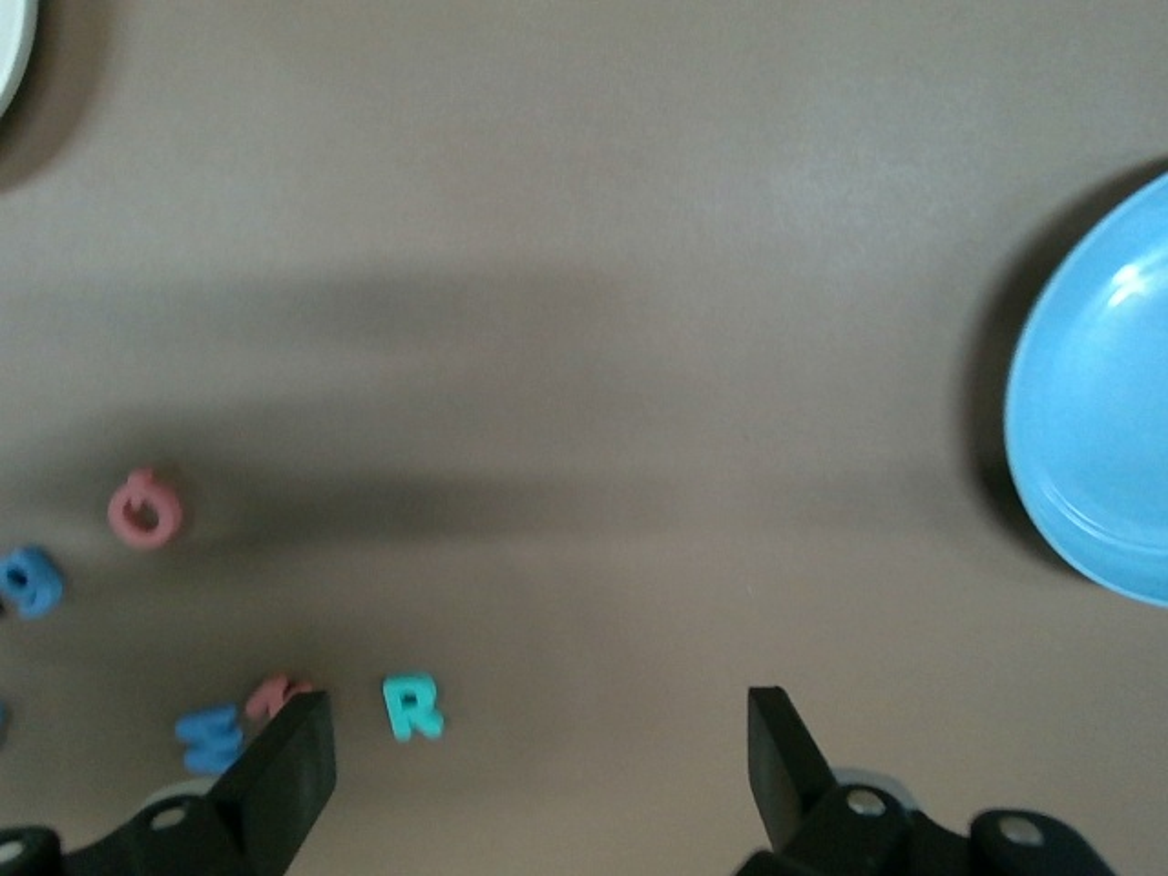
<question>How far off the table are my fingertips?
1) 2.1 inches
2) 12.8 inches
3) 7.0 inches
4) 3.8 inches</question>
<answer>3) 7.0 inches</answer>
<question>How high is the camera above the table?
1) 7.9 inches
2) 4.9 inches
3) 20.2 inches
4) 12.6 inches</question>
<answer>4) 12.6 inches</answer>
